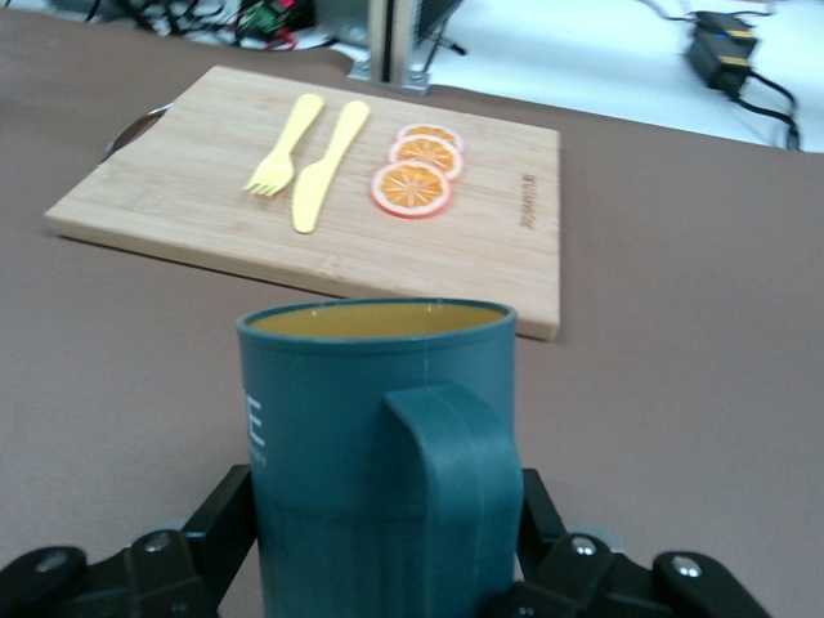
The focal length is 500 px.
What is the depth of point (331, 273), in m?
0.31
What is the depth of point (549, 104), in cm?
52.4
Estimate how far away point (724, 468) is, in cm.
26.2
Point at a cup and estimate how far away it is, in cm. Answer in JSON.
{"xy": [388, 482], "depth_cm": 10.3}
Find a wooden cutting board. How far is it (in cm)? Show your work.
Location: (168, 200)
Edge pixels: (127, 146), (558, 237)
Apparent size = sqrt((558 - 127)^2 + (237 - 146)^2) = 441 px
True size ≈ 32.1 cm
Distance = focal length * true size / apparent size = 500 * 32.1 / 441 = 36.4 cm
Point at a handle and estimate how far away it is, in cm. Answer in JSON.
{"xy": [465, 443], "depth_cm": 9.1}
